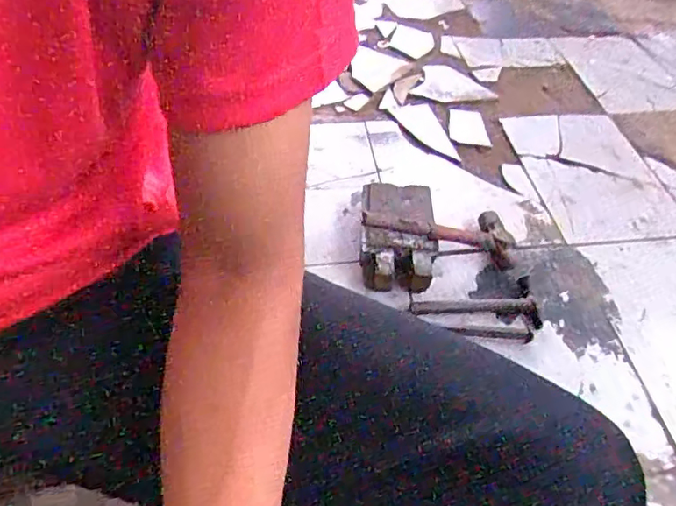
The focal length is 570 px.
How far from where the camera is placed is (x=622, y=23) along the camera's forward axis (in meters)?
1.47

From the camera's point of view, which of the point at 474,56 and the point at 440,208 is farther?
the point at 474,56

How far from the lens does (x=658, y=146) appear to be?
1202 millimetres

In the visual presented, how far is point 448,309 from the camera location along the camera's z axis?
0.88m

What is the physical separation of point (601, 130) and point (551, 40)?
0.45m

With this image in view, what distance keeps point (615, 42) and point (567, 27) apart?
15.0 centimetres

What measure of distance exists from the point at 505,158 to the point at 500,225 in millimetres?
233

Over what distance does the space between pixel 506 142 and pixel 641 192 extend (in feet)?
0.92

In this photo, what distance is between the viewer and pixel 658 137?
1218 millimetres

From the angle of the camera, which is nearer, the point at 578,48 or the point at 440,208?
the point at 440,208

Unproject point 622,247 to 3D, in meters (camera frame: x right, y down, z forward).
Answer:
(0.515, -0.010, 0.993)

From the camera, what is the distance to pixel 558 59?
140.5 centimetres

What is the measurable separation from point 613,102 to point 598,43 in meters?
0.20

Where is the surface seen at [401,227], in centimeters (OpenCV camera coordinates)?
(10.6, -4.2, 92.3)

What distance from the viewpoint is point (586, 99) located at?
1255 millimetres

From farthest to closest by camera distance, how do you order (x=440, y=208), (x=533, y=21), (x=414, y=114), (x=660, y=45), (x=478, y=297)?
1. (x=533, y=21)
2. (x=660, y=45)
3. (x=414, y=114)
4. (x=440, y=208)
5. (x=478, y=297)

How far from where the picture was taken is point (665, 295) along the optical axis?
0.94 m

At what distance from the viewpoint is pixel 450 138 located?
1.18m

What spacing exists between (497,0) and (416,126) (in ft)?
2.27

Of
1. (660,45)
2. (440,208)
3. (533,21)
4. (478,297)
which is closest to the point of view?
(478,297)

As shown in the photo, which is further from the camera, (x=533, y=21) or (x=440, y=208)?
(x=533, y=21)

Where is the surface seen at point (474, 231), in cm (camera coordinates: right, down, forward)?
(23.9, -3.7, 96.9)

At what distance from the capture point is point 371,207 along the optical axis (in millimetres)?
937
